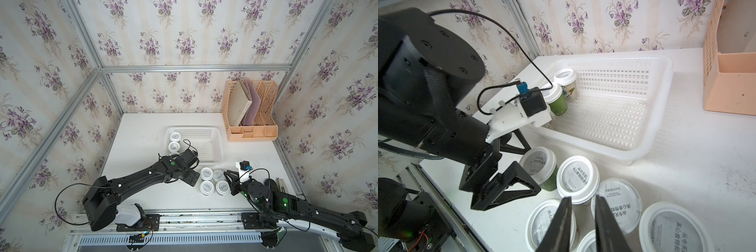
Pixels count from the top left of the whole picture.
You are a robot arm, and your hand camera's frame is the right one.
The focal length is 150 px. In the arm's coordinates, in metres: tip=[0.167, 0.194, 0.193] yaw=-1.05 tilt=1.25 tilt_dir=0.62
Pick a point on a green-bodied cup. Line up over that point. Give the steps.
Green-bodied cup: pixel (537, 160)
Where the gripper would land: (616, 244)
Error right in the picture ~ -0.127 m
Error up in the picture ~ 0.119 m
Picture right, in the arm's axes = (cos(yaw), sin(yaw)) = (cos(-1.05), sin(-1.05)) = (0.498, -0.867)
Picture up, in the arm's axes = (-sin(yaw), cos(yaw)) = (0.867, 0.498)
Move = error right * picture right + error up * picture up = -0.127 * (0.498, -0.867) + 0.119 * (0.867, 0.498) = (0.040, 0.169) m
Target = tip + move = (0.167, 0.194) + (0.040, 0.169) = (0.207, 0.363) m
Distance to move = sqrt(0.040**2 + 0.169**2) = 0.174 m
Lined up already (within 0.02 m)? 0.174 >= 0.02, so no
